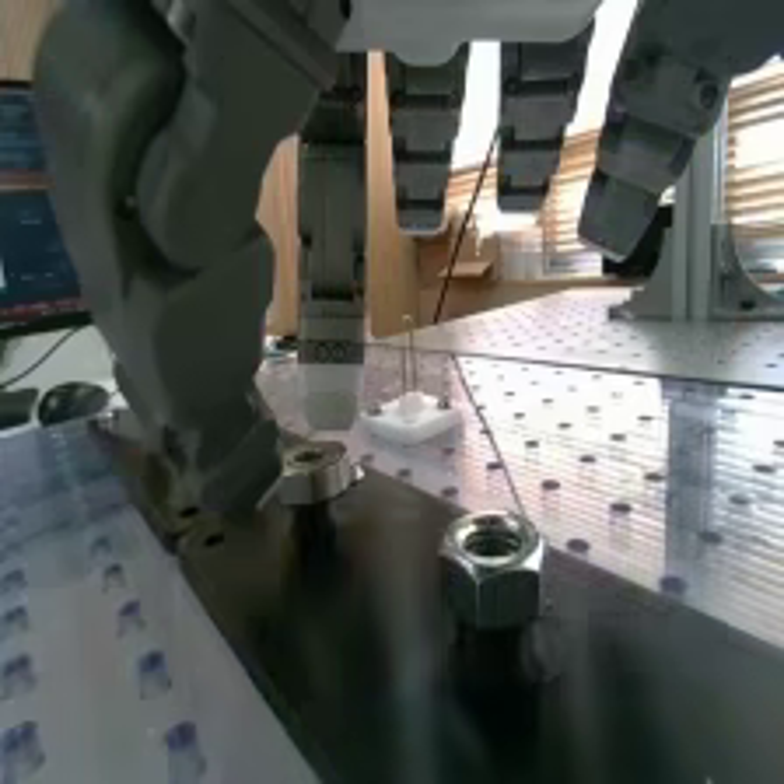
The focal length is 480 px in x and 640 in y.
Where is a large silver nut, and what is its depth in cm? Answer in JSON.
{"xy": [491, 561], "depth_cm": 8.3}
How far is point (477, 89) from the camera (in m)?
3.200
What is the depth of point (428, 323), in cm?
350.2
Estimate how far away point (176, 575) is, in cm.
14.4
